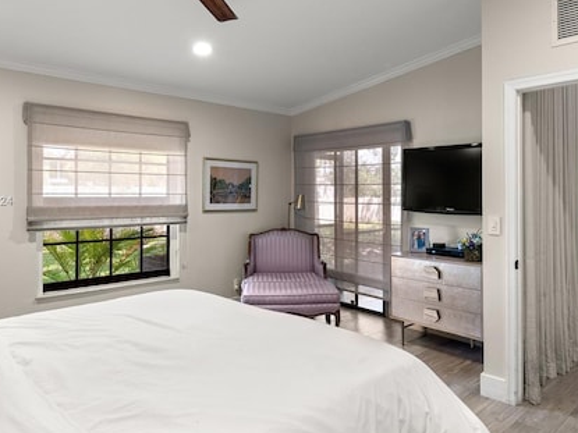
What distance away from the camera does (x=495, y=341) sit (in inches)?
114

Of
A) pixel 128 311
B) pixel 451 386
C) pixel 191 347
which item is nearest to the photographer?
pixel 191 347

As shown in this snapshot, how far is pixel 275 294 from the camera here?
387 centimetres

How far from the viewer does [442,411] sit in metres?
1.72

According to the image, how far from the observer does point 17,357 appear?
1.75 metres

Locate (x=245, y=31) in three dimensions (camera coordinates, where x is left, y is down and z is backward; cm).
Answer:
(35, -147, -327)

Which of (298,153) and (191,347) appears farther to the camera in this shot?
(298,153)

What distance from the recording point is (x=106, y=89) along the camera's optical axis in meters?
3.91

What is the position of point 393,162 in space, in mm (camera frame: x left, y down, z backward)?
(-1079, -569, -4375)

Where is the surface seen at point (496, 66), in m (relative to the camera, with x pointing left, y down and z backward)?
(-1.38, -1.01, -2.80)

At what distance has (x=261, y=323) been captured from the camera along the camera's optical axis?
2228 millimetres

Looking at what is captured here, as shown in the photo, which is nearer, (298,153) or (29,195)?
(29,195)

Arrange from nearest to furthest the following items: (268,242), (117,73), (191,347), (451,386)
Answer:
(191,347) → (451,386) → (117,73) → (268,242)

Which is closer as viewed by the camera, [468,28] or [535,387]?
[535,387]

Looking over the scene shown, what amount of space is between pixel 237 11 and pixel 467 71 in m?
2.19

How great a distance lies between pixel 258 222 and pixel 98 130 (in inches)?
82.5

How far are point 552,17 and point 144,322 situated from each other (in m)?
2.97

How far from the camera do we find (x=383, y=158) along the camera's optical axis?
446 cm

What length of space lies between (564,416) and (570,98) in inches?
91.0

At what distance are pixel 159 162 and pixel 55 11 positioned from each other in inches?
68.5

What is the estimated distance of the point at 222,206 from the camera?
15.6 ft

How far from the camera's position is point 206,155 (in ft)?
15.2

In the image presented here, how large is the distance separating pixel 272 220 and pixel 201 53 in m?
2.32
